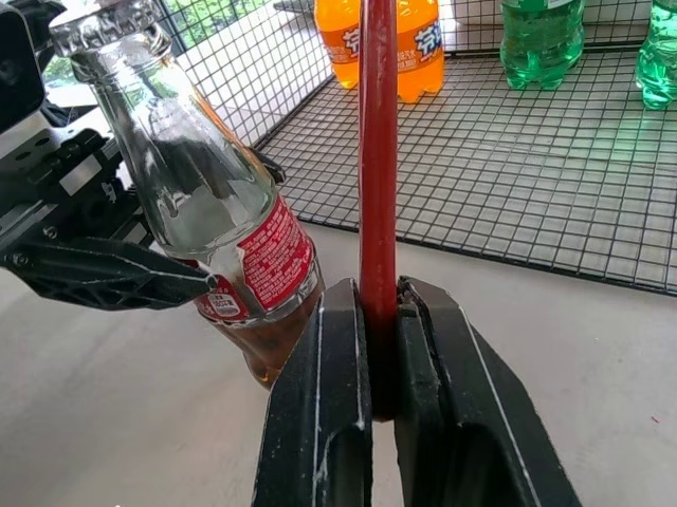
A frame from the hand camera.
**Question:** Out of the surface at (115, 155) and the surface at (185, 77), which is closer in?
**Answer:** The surface at (185, 77) is in front.

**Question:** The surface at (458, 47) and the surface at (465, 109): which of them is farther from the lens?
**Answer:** Probably the surface at (458, 47).

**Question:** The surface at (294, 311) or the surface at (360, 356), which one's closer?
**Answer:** Should be the surface at (360, 356).

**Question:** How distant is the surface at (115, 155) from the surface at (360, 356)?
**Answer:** roughly 6 in

